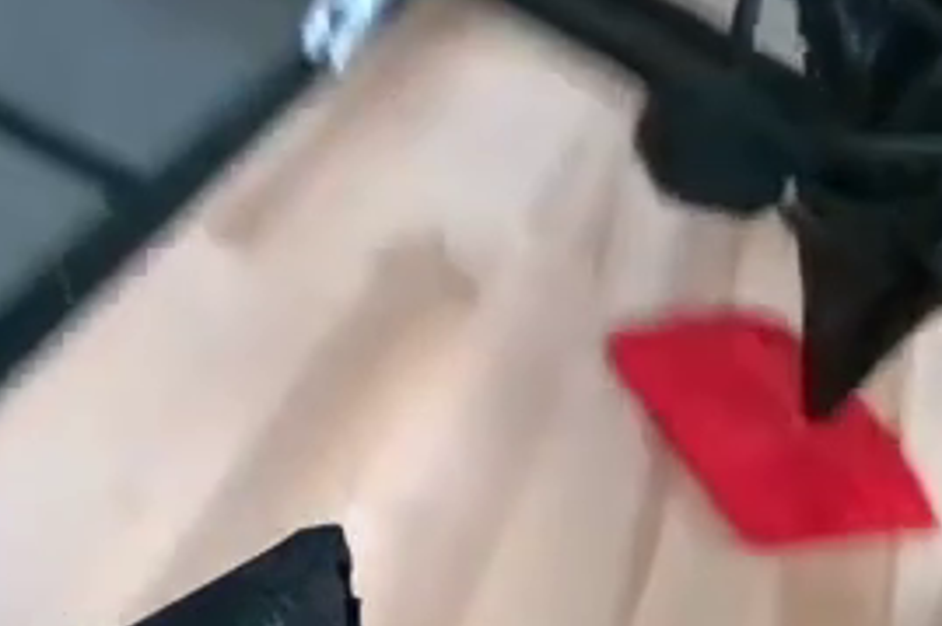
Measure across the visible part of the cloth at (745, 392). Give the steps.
Actual span ≈ 11.2 cm
Edges: (684, 309), (855, 540)
Span in the image = √((855 − 684)² + (540 − 309)²) = 287 px
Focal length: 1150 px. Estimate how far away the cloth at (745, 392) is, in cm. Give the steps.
Distance = focal length × actual span / span in the image = 1150 × 11.2 / 287 = 44.9 cm
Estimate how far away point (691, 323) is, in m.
0.448
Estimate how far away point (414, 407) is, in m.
0.363
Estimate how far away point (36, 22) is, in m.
1.732
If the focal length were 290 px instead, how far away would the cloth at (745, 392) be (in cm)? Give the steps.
Distance = focal length × actual span / span in the image = 290 × 11.2 / 287 = 11.3 cm
